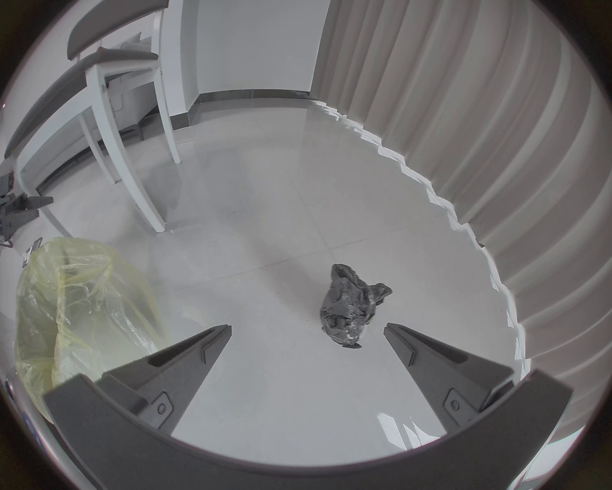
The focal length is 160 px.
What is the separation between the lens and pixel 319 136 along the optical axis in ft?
2.808

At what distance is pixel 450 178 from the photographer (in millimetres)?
606

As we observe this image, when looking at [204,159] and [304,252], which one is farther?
[204,159]

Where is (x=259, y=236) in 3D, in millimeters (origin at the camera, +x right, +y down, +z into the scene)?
(-122, -22, 415)

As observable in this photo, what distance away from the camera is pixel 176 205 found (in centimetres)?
42.2

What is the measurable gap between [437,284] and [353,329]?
396 millimetres

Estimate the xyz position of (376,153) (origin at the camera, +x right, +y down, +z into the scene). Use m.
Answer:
(0.416, -0.548, 0.866)

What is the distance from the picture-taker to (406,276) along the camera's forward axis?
1.391 feet

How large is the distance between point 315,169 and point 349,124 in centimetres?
87.7

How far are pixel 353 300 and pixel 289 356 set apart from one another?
18.3 centimetres

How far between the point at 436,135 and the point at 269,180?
860mm

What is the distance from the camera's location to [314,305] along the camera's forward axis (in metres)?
0.343

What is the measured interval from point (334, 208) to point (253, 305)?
375 millimetres

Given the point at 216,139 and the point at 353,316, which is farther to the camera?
the point at 216,139

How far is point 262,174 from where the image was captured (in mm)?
559

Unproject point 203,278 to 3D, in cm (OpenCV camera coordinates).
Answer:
(-23.3, 7.6, 32.8)

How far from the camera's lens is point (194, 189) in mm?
470

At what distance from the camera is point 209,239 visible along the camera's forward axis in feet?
1.258

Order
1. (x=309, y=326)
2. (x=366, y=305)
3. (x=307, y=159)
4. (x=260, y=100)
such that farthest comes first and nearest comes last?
1. (x=260, y=100)
2. (x=307, y=159)
3. (x=309, y=326)
4. (x=366, y=305)

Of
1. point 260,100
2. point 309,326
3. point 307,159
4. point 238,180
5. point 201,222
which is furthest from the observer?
point 260,100

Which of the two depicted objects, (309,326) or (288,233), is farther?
(288,233)

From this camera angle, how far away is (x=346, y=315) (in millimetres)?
221

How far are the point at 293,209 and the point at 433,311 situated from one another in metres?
0.509
